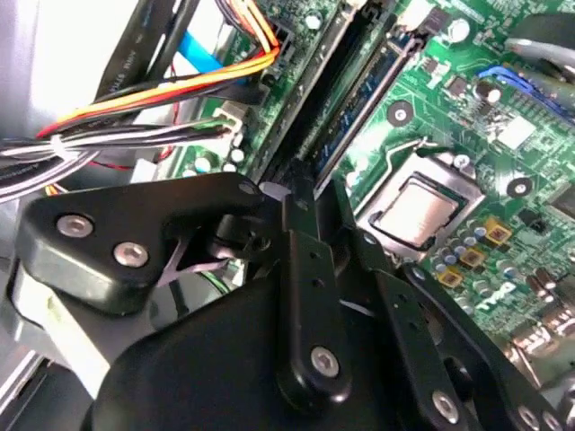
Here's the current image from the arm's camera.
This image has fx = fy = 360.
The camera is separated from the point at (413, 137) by 167 mm.
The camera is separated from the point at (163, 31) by 105 mm.
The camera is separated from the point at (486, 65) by 148 mm.
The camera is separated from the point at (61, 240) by 68 mm.
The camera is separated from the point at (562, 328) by 217 mm.
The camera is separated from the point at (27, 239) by 68 mm.
